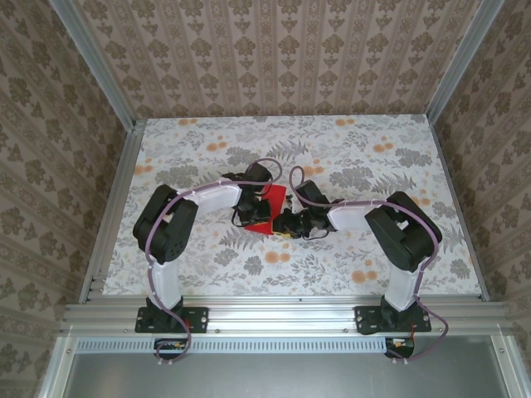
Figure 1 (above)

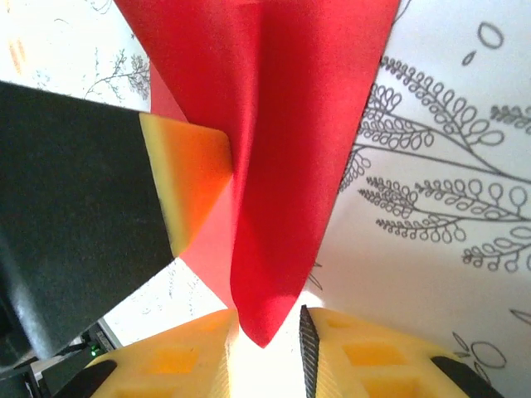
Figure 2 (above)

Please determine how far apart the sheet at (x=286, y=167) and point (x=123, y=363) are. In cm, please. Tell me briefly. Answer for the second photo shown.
The distance of the sheet at (x=286, y=167) from point (x=123, y=363) is about 5.8cm.
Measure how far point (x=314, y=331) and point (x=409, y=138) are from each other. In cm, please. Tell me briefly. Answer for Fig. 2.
The real-world distance between point (x=314, y=331) and point (x=409, y=138) is approximately 4.7cm.
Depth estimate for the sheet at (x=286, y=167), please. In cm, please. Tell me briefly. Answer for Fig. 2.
The camera is separated from the sheet at (x=286, y=167) by 8.7cm.
